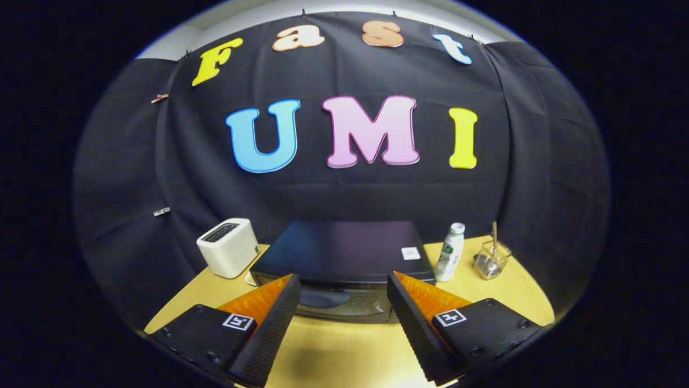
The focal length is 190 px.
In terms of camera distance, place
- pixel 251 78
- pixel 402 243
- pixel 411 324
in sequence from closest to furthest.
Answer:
pixel 411 324 → pixel 402 243 → pixel 251 78

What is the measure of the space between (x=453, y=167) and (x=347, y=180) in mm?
498

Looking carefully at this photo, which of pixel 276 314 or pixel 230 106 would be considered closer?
pixel 276 314

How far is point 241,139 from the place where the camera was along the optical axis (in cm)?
67.7

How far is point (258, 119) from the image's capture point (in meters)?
0.66

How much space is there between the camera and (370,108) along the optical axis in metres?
0.67

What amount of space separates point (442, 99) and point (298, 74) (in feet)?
2.13

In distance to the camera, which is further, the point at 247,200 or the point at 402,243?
the point at 247,200

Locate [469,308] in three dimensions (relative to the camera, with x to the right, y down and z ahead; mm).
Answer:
(65, 67, 61)

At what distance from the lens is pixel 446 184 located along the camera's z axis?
773 millimetres

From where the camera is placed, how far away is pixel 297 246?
1.197ft

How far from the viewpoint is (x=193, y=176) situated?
66.0 centimetres

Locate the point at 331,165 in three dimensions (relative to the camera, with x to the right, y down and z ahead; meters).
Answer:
(-0.053, -0.130, 0.732)

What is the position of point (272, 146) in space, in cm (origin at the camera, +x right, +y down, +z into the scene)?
(-29.4, -22.3, 69.8)

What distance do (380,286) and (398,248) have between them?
10.9 cm

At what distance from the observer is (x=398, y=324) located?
293mm

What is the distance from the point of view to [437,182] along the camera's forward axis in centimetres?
76.8

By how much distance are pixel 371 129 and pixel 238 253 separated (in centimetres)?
70.9

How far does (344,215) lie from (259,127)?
1.842 feet

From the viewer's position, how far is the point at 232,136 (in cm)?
67.0

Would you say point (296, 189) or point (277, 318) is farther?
point (296, 189)

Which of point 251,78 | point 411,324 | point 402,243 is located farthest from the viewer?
point 251,78

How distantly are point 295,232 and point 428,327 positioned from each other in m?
0.40
